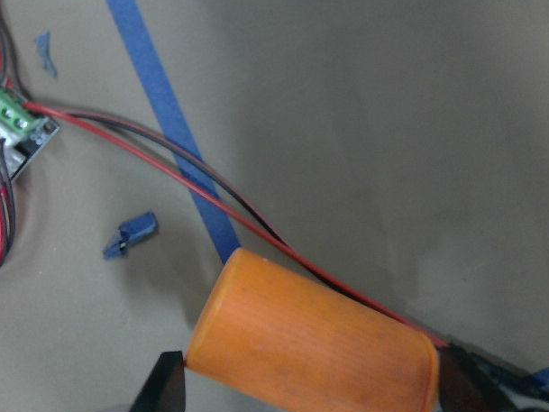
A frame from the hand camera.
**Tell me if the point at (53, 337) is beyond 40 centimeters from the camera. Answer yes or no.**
No

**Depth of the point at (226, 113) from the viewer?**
Roughly 16 centimeters

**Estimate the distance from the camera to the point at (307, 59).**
Roughly 16 centimeters

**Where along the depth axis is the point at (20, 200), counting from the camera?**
Roughly 16 centimeters

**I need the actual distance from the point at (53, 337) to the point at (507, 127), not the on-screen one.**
Roughly 21 centimeters

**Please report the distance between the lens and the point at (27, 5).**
Roughly 15 centimeters

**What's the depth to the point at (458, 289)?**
Roughly 18 centimeters

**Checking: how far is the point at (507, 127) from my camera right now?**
Roughly 17 centimeters

